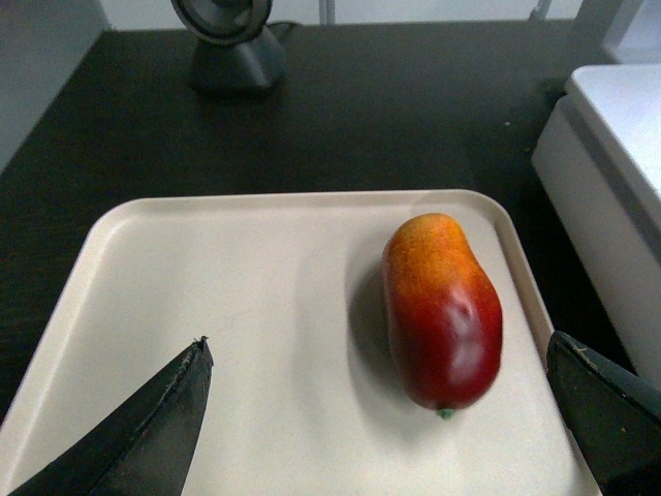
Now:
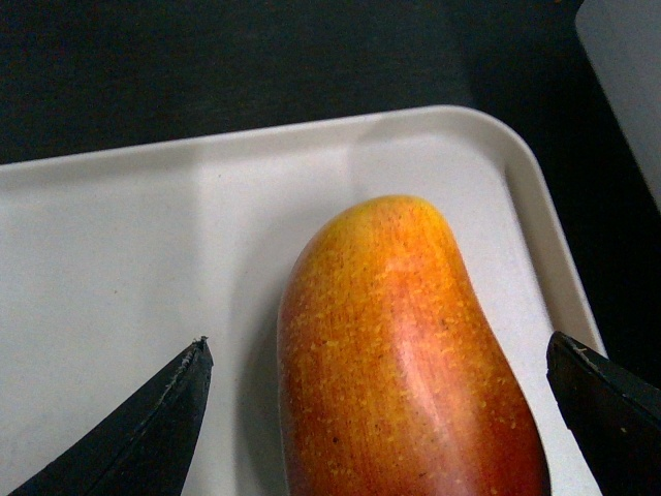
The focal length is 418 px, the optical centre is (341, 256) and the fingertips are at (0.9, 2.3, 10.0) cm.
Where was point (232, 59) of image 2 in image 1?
[350, 164]
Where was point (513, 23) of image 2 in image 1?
[500, 159]
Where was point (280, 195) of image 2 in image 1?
[374, 224]
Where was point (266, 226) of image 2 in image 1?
[366, 238]
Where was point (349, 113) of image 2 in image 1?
[412, 188]
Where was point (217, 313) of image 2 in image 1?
[338, 274]
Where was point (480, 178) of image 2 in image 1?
[481, 227]
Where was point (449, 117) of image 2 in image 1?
[465, 195]
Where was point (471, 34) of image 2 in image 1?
[478, 162]
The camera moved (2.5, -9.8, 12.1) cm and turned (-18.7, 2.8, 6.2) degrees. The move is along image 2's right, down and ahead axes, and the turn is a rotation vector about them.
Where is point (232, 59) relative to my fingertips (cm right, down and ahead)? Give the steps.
In image 1: (350, 164)
Lens distortion: small
Without the rotation = (350, 164) rotated by (18.7, -2.8, -6.2) degrees = (310, 5)
Shift in x = 310 - 232 = 78 px
Pixels from centre = 310 - 341 = -31 px
Depth = (focal length * move right - pixels from centre * move ahead) / shift = (418 * 2.5 - (-31) * 12.1) / 78 = (1045 - (-375.1)) / 78 = 1420.1 / 78 = 18.2 cm
Right of the camera = (x - centre x) * depth / focal length = (232 - 341) * 18.2 / 418 = -4.7 cm
Down from the camera = (y - centre y) * depth / focal length = (59 - 256) * 18.2 / 418 = -8.6 cm
From the fingertips = (right, down, depth) - fingertips = (-4.7, -8.6, 18.2) - (0.9, 2.3, 10.0) = (-5.6, -10.9, 8.2) cm
If I closed now, would that point be between the fingertips? no
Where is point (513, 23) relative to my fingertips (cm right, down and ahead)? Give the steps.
In image 1: (500, 159)
Lens distortion: small
Without the rotation = (500, 159) rotated by (18.7, -2.8, -6.2) degrees = (478, -18)
Shift in y = -18 - 23 = -41 px
Pixels from centre = -18 - 256 = -274 px
Depth = (focal length * move down - pixels from centre * move ahead) / shift = (418 * (-9.8) - (-274) * 12.1) / (-41) = (-4096.4 - (-3315.4)) / (-41) = -781 / (-41) = 19.0 cm
Right of the camera = (x - centre x) * depth / focal length = (513 - 341) * 19.0 / 418 = 7.8 cm
Down from the camera = (y - centre y) * depth / focal length = (23 - 256) * 19.0 / 418 = -10.6 cm
From the fingertips = (right, down, depth) - fingertips = (7.8, -10.6, 19.0) - (0.9, 2.3, 10.0) = (6.9, -12.9, 9.0) cm
If I closed now, would that point be between the fingertips? no
